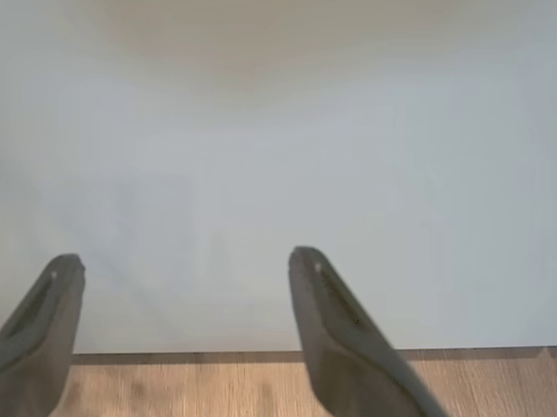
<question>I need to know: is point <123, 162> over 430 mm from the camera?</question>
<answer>nope</answer>
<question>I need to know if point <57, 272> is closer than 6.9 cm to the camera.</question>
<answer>nope</answer>
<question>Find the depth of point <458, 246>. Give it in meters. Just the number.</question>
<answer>0.267</answer>
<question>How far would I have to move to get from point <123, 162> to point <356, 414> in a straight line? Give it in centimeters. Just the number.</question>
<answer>13.9</answer>
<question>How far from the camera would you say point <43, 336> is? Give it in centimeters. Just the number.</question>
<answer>7.3</answer>
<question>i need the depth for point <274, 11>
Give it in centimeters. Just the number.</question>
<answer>14.4</answer>
